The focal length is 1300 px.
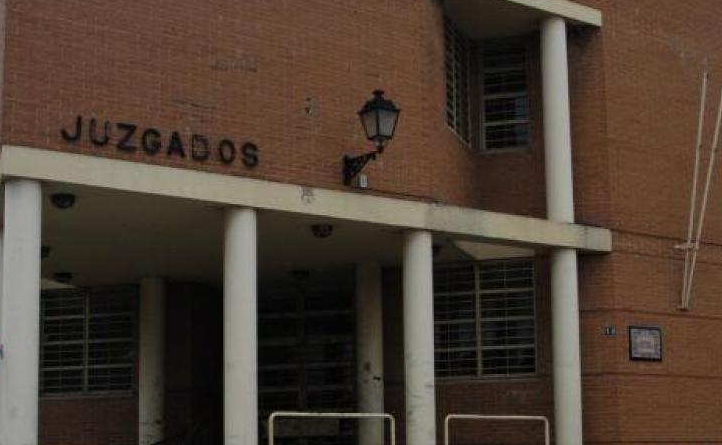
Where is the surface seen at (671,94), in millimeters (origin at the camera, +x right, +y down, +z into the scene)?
(4641, -1916, 19229)

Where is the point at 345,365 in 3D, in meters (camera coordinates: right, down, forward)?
(-0.24, 2.21, 20.02)

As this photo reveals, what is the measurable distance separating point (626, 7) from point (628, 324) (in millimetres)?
4702

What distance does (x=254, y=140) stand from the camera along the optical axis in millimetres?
14916

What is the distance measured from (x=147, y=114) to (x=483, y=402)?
6754 mm

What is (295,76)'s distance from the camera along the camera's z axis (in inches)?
605

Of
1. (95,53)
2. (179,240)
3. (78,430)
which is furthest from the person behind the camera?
(78,430)

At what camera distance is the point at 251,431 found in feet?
46.6

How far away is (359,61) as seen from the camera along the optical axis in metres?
15.9

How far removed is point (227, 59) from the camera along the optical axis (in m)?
14.9

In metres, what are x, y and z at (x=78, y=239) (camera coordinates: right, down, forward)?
(-3.65, 0.22, 17.04)

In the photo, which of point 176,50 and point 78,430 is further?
point 78,430

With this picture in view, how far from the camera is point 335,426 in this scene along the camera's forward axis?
16891 mm

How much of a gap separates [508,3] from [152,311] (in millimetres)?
7303

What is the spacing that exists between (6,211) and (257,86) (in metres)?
3.30

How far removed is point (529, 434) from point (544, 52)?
5326 mm

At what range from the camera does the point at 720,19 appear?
20.3 metres

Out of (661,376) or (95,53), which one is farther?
(661,376)

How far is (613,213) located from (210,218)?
5861mm

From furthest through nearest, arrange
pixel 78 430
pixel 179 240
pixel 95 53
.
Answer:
1. pixel 78 430
2. pixel 179 240
3. pixel 95 53

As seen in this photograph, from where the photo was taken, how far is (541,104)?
18.9m

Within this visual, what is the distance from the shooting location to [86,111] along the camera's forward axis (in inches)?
546

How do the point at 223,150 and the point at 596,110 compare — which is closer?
the point at 223,150
